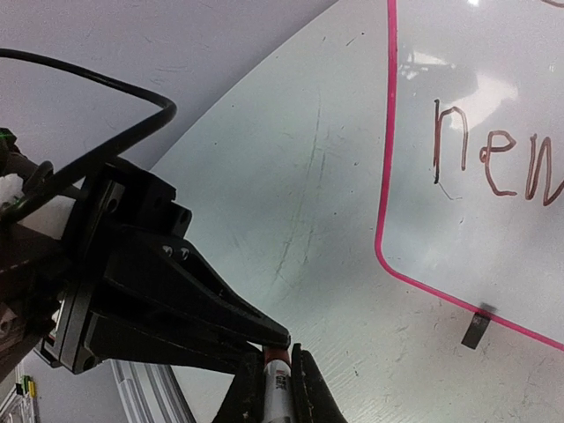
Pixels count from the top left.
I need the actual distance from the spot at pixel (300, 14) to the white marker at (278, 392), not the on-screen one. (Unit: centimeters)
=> Approximately 68.6 cm.
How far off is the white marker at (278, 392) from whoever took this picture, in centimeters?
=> Approximately 7.0 cm.
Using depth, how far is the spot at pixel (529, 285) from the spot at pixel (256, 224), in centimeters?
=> Approximately 29.5 cm.
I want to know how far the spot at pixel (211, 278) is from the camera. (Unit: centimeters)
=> Approximately 14.6 cm.
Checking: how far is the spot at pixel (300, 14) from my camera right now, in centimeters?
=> Approximately 56.3 cm.
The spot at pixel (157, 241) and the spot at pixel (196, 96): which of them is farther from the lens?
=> The spot at pixel (196, 96).
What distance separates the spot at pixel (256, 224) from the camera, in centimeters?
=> Approximately 37.0 cm.
